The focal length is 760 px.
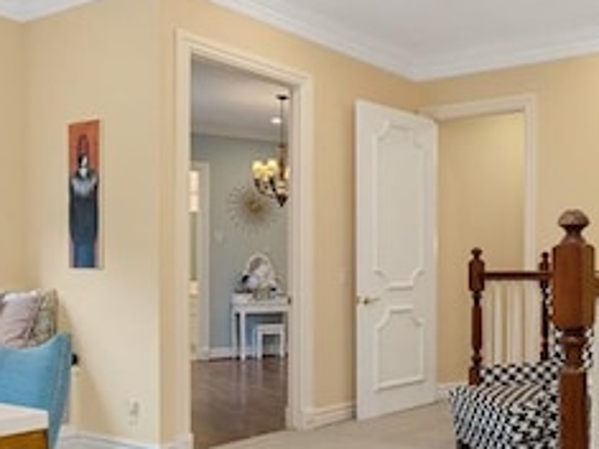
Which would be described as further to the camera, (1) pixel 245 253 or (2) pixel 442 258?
(1) pixel 245 253

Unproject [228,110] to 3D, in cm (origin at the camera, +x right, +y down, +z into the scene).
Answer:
(-61, -108, 790)

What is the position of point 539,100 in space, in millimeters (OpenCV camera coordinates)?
(1601, -834, 4945)

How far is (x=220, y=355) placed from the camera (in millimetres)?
9118

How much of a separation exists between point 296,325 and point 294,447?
79cm

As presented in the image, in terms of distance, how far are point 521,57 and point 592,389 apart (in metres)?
3.78

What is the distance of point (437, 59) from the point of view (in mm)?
5533

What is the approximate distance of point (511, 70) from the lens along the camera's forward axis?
16.8ft

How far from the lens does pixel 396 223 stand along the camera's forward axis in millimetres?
5210

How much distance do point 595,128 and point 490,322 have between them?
1420 mm

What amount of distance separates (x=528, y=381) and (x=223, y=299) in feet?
19.7

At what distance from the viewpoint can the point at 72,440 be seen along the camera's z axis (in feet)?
14.7

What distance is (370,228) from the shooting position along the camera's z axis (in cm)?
502

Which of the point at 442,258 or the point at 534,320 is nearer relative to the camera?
the point at 534,320

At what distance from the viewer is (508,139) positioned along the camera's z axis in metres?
6.17

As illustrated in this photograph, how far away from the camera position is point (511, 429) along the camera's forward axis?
2.97 metres

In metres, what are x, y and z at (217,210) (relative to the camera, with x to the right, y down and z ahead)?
(-0.83, -0.13, 9.15)

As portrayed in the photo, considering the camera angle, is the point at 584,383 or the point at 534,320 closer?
the point at 584,383

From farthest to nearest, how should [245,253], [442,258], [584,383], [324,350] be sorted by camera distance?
[245,253] > [442,258] > [324,350] > [584,383]

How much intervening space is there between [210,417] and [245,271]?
3.87 m

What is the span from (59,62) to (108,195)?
2.81 feet

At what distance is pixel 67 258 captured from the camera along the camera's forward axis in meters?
4.60

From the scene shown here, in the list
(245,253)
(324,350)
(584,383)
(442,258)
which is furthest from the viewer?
(245,253)
